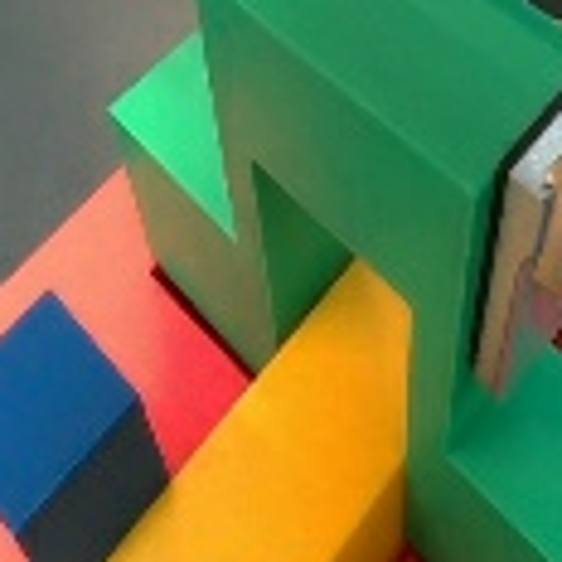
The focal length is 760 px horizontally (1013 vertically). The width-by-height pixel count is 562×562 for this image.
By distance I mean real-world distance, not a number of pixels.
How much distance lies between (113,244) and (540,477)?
0.14 meters

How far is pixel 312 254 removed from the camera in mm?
185

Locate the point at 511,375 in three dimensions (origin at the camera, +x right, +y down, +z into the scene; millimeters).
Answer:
(41, 12, 130)

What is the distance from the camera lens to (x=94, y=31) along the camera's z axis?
14.56 inches

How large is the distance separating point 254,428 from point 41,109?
22.3 centimetres

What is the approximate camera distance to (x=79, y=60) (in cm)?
36.2

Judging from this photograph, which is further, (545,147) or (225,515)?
(225,515)

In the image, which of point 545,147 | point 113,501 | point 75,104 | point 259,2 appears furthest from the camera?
point 75,104

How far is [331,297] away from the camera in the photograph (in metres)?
0.19

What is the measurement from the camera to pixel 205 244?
19.5 cm

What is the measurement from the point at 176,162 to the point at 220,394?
0.159ft

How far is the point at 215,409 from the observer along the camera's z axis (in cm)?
20.6

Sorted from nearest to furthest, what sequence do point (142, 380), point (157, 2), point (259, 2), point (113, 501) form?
point (259, 2) < point (113, 501) < point (142, 380) < point (157, 2)

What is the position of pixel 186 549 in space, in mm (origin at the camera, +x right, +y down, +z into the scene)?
(-20, 42, 156)

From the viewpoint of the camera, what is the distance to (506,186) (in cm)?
11.1

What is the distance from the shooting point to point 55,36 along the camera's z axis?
1.220 ft

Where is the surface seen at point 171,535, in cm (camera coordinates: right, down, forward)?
(-2.3, 4.0, 15.8)

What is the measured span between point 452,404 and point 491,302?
0.02 meters

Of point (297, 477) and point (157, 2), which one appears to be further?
point (157, 2)

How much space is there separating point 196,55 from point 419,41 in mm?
103

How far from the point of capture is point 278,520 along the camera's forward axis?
157 mm

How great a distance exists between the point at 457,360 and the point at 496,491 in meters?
0.03
